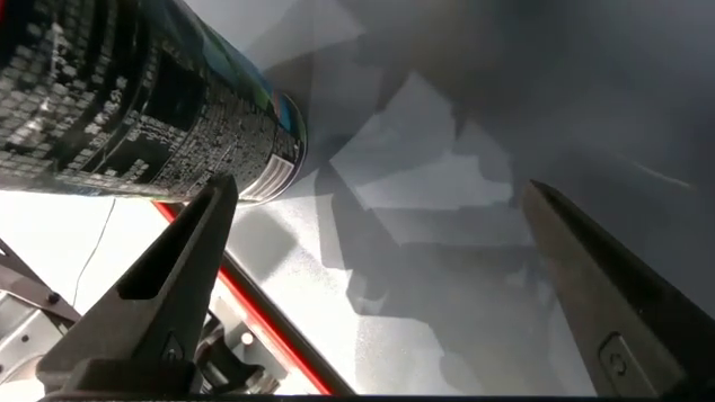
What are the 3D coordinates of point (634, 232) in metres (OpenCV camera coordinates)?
(0.146, 0.017, 0.194)

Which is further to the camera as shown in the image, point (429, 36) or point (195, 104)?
point (429, 36)

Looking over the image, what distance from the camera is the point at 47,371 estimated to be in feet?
0.204

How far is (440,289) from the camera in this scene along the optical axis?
0.200 m

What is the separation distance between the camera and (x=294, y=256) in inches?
8.27

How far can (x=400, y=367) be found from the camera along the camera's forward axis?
0.198m

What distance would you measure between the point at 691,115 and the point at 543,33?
90 mm

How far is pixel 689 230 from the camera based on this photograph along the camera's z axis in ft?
0.630

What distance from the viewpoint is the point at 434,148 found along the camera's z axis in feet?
0.688

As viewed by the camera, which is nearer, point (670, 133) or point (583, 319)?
point (583, 319)

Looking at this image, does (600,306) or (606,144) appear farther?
(606,144)

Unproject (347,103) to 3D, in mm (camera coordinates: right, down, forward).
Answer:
(-6, -58, 218)

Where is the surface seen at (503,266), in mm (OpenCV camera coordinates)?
(78, 35, 199)

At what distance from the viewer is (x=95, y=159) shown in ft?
0.284

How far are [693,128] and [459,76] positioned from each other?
126 millimetres

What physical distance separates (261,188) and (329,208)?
0.177 feet

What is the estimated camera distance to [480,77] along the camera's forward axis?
21.2 centimetres

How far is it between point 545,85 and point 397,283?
13.9cm

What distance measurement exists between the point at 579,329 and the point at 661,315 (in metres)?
0.023

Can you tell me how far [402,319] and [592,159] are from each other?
0.136m

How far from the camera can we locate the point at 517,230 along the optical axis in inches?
7.88
